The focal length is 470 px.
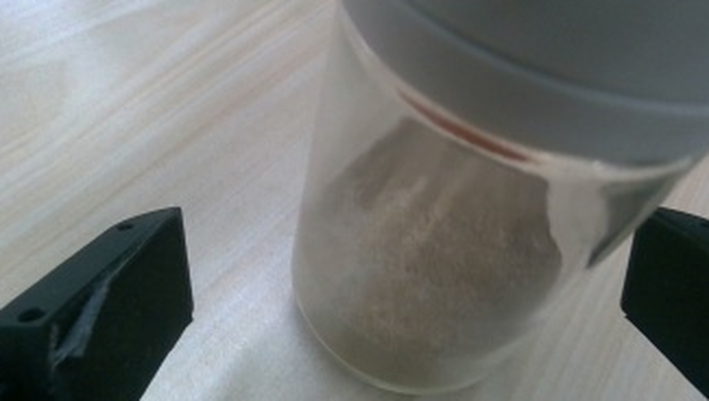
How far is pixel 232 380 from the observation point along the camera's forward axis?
14.0 cm

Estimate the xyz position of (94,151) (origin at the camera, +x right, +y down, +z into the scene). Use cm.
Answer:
(-9.9, -1.9, 17.9)

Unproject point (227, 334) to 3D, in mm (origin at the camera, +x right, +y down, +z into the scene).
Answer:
(-39, 41, 146)

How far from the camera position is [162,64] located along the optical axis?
20.7 centimetres

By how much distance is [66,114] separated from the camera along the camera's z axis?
188 millimetres

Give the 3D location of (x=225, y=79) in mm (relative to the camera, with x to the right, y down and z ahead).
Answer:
(-56, -53, 204)

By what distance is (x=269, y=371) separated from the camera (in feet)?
0.47

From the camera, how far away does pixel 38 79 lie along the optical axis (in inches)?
7.68

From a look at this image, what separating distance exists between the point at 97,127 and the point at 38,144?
0.02m

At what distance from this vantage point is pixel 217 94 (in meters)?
0.20

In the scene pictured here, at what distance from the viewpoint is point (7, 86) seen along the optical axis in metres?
0.19

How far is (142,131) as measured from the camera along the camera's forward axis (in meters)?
0.19

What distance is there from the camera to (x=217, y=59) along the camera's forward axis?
0.690ft

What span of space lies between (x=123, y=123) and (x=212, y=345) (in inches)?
3.94
